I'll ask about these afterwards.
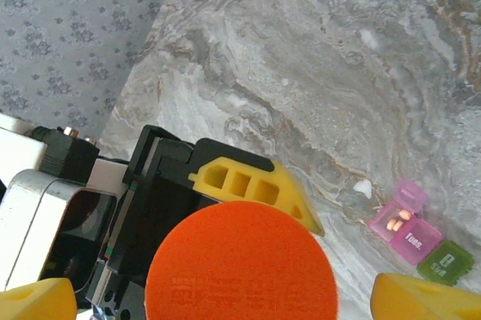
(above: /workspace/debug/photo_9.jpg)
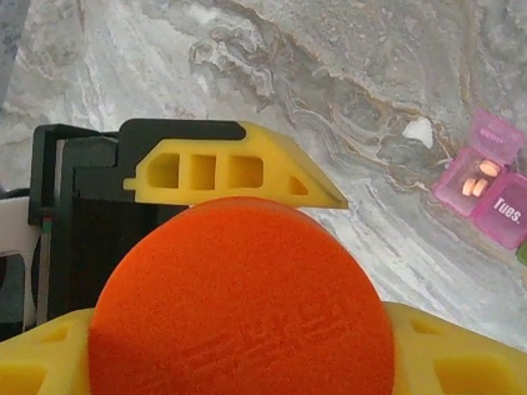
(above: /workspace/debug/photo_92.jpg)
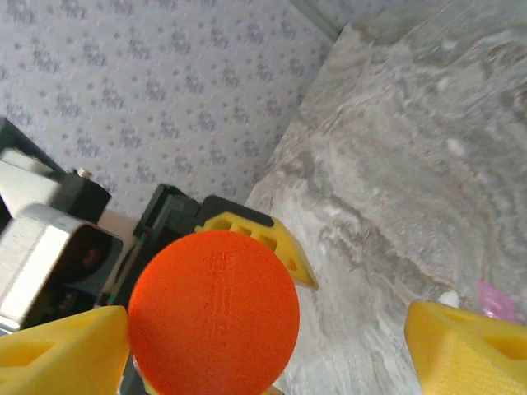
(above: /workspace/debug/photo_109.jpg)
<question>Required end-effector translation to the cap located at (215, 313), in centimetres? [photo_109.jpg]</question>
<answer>left by 1.5 cm / up by 0.3 cm / back by 0.0 cm</answer>
